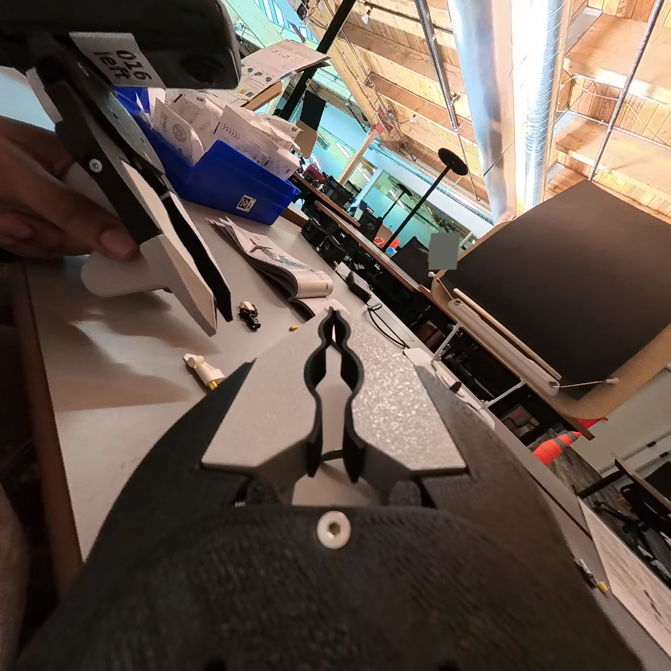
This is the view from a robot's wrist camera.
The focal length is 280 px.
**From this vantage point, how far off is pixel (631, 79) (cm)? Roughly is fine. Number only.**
219

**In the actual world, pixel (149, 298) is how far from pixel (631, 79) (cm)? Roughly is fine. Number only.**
371

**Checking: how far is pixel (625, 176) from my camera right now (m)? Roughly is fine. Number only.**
3.36

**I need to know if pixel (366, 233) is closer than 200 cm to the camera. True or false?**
false

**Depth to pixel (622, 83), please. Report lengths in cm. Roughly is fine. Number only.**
245

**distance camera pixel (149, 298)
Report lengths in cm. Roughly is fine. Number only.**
22

